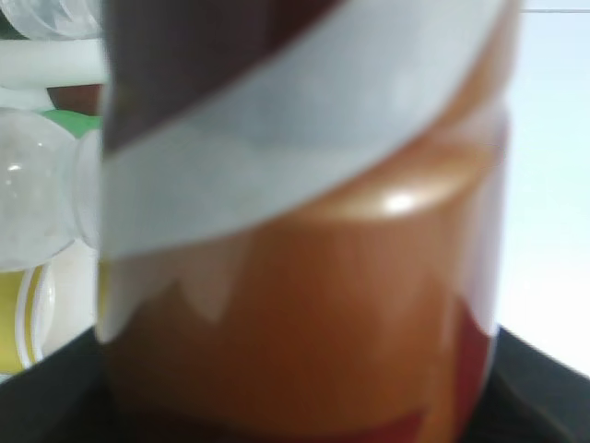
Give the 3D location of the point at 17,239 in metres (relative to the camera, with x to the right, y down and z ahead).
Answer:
(-0.085, 0.010, 0.138)

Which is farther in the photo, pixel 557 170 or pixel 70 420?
pixel 557 170

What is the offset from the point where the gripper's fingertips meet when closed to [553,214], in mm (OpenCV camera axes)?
(260, -16, 339)

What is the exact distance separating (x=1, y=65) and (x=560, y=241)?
520 mm

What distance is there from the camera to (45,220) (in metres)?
0.144

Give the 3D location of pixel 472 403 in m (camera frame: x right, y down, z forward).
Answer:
(0.027, 0.030, 0.069)

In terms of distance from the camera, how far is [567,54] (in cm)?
45.0

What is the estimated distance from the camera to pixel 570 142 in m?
0.456

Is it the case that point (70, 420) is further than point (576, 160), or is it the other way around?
point (576, 160)

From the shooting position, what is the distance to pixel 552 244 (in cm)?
46.2

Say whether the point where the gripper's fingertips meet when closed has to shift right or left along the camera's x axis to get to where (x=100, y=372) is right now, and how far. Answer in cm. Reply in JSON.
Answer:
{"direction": "left", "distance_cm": 3.0}

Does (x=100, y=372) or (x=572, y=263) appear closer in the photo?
(x=100, y=372)

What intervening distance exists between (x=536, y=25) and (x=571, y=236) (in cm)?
21.2

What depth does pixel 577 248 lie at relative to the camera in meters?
0.456

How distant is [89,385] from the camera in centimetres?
6.9

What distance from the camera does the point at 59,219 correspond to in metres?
0.146

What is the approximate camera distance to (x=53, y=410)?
6.2 cm

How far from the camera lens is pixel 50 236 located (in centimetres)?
14.4

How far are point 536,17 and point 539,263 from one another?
0.245 m

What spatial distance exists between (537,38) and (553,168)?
0.424 feet

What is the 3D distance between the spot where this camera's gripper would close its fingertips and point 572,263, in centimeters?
43.6

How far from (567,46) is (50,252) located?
1.612 ft

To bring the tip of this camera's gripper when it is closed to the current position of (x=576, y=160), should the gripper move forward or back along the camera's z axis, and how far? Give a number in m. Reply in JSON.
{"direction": "forward", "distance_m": 0.334}

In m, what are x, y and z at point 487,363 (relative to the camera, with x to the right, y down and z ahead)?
(0.031, 0.026, 0.074)

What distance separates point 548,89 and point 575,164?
80 mm
